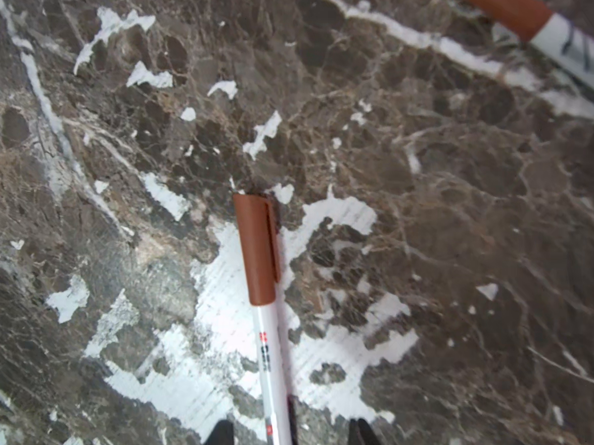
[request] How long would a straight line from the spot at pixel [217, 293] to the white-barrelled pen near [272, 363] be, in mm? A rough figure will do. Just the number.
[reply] 36
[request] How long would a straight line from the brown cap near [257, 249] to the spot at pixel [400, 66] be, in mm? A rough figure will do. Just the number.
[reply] 86
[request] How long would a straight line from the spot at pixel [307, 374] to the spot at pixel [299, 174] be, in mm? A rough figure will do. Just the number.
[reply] 79
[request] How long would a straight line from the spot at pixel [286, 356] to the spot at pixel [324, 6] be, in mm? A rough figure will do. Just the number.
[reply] 134
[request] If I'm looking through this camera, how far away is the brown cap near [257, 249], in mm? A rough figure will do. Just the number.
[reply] 134
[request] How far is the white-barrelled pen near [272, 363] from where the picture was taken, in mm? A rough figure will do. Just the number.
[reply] 136
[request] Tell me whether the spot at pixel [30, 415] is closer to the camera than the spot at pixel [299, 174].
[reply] No
